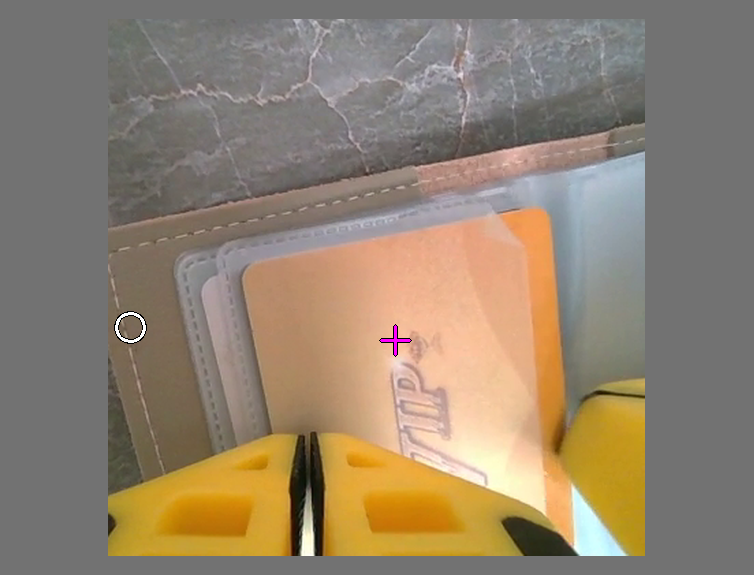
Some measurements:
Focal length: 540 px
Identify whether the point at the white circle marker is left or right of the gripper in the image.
Left

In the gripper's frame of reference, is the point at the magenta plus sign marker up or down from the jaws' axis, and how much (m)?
Up 0.02 meters

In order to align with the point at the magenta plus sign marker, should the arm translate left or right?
Right

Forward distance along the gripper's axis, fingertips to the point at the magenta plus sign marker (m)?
0.01 meters

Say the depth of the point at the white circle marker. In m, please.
0.09 meters

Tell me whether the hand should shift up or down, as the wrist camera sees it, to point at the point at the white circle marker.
Up

